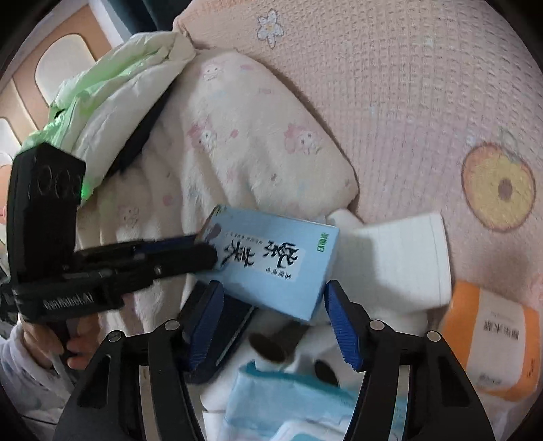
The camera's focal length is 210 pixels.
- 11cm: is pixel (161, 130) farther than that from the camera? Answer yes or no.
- Yes
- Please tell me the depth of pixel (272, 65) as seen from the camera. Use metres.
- Close to 0.214m.
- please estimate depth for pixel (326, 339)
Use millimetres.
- Maybe 140mm.
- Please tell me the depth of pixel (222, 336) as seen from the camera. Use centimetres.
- The camera is 15.6cm from pixel (222, 336).
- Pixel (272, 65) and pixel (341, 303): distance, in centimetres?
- Looks like 27.8cm.
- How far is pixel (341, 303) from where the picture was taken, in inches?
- About 3.7in from the camera.
